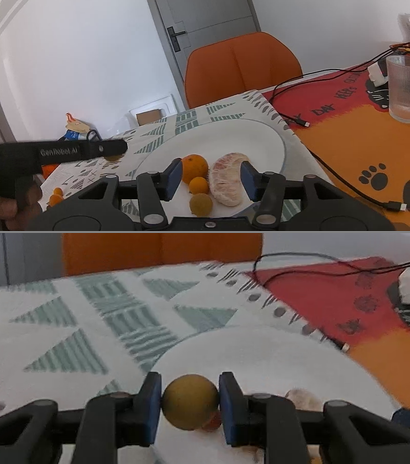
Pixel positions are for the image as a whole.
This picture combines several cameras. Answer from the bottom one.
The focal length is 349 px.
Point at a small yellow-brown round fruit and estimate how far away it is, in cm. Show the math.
Position in the image: (189, 402)
Endpoints: (190, 374), (190, 431)
Apparent size = 431 - 374 = 57 px
Actual size ≈ 2.3 cm
Depth = focal length × actual size / apparent size = 349 × 2.3 / 57 = 14.1 cm
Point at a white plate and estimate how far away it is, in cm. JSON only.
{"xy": [270, 355], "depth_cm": 32.0}
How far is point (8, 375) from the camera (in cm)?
27.8
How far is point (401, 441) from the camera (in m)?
0.071
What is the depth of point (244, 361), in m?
0.314
